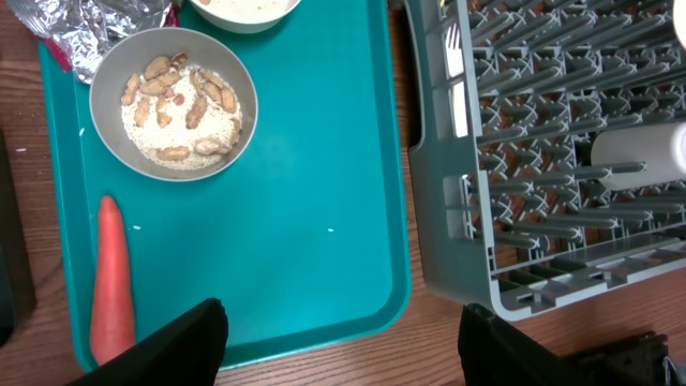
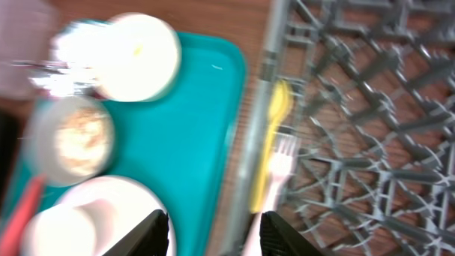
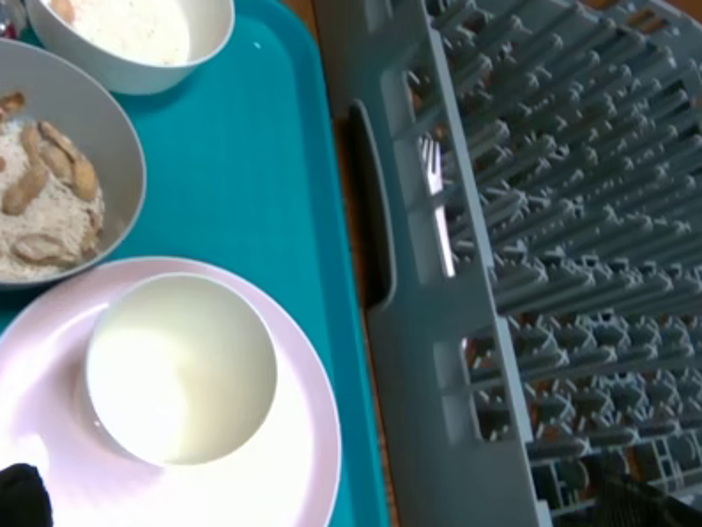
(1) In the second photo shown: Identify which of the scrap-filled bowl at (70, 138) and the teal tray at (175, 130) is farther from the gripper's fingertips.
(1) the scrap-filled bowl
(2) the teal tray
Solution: 1
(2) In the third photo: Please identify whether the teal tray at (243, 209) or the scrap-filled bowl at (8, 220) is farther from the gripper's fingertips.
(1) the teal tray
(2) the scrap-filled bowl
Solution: 1
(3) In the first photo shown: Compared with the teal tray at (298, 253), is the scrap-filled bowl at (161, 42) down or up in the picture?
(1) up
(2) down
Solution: 1
